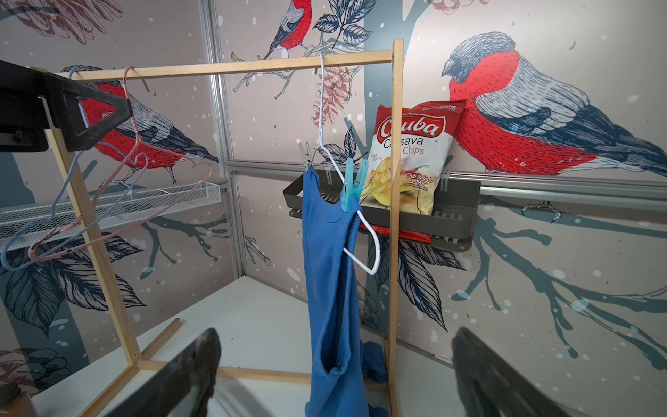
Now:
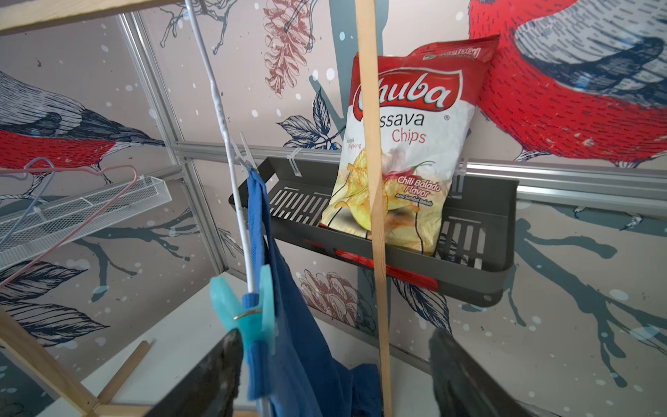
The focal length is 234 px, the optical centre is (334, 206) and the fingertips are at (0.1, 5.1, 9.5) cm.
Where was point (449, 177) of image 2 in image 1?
[438, 175]
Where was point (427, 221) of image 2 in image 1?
[424, 202]
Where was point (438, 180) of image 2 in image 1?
[431, 176]
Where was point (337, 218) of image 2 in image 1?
[365, 201]
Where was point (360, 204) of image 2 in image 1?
[381, 192]
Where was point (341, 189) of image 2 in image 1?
[366, 187]
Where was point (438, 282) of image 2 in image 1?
[430, 238]
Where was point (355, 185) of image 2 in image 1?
[376, 184]
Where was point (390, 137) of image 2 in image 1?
[402, 151]
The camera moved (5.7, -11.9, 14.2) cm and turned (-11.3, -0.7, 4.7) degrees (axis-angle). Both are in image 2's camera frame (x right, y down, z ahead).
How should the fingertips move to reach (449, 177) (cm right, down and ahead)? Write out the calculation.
Same point in image 1: (438, 175)
Lens distortion: small
Without the rotation = (438, 175) rotated by (11.3, 0.7, -4.7) degrees = (442, 117)
Disparity in y = 117 - 177 = -60 px
Pixels from centre = 117 - 206 = -89 px
Depth = (focal length * move down - pixels from centre * move ahead) / disparity = (234 * (-11.9) - (-89) * 14.2) / (-60) = (-2784.6 - (-1263.8)) / (-60) = -1520.8 / (-60) = 25.3 cm
Right of the camera ~ 12.5 cm
Down from the camera ~ -2.8 cm
Offset = (right, down, depth) - fingertips = (12.5, -2.8, 25.3) - (0.1, 5.1, 9.5) = (12.4, -7.9, 15.8) cm
Between the fingers? no
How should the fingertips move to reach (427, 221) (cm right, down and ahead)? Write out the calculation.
Same point in image 1: (424, 202)
Lens distortion: small
Without the rotation = (424, 202) rotated by (11.3, 0.7, -4.7) degrees = (427, 147)
Disparity in y = 147 - 221 = -74 px
Pixels from centre = 147 - 206 = -59 px
Depth = (focal length * move down - pixels from centre * move ahead) / disparity = (234 * (-11.9) - (-59) * 14.2) / (-74) = (-2784.6 - (-837.8)) / (-74) = -1946.8 / (-74) = 26.3 cm
Right of the camera = (x - centre x) * depth / focal length = (427 - 334) * 26.3 / 234 = 10.5 cm
Down from the camera = (y - centre y) * depth / focal length = (221 - 206) * 26.3 / 234 = 1.7 cm
Offset = (right, down, depth) - fingertips = (10.5, 1.7, 26.3) - (0.1, 5.1, 9.5) = (10.4, -3.4, 16.8) cm
Between the fingers? no
